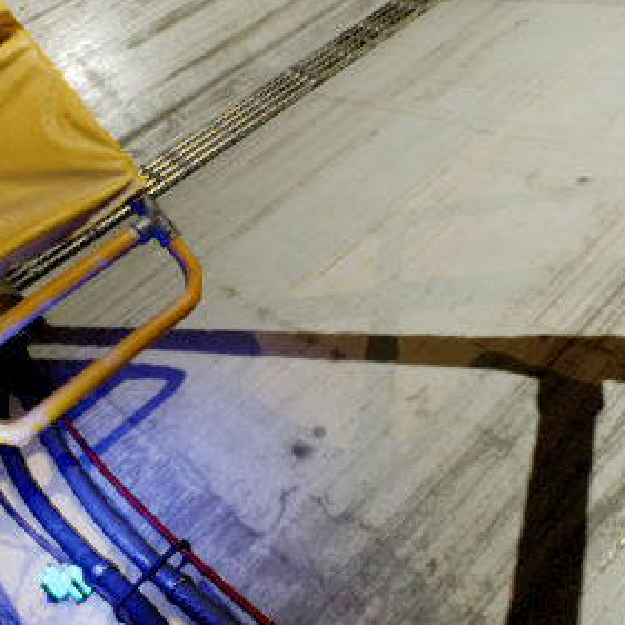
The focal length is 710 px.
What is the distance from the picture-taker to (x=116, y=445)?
302cm

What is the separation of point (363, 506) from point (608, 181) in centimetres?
201

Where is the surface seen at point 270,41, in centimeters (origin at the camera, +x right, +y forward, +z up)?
(-33, 538, 209)

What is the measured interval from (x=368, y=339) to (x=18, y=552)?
64.3 inches

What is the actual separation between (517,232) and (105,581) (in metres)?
2.28

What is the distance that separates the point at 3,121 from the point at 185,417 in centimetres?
141

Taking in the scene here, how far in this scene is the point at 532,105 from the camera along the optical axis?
413cm

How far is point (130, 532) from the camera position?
2.56 m

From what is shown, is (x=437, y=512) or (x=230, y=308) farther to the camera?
(x=230, y=308)

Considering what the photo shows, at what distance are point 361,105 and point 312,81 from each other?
597 millimetres

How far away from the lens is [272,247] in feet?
12.5

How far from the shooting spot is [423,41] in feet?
17.2

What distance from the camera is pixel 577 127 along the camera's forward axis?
151 inches

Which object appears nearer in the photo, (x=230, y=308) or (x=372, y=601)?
(x=372, y=601)

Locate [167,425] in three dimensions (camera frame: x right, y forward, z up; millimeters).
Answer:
(-621, 3024, -479)

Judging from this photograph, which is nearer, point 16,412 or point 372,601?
point 372,601

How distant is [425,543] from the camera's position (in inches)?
91.2

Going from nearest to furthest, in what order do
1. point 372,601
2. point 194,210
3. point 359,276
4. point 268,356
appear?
point 372,601
point 268,356
point 359,276
point 194,210

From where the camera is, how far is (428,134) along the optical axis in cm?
422

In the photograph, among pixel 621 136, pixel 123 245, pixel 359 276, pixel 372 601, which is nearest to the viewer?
pixel 372 601

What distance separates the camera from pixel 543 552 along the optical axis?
86.4 inches

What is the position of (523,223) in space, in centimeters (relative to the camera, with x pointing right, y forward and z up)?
(98, 336, 42)

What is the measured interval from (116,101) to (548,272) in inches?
127
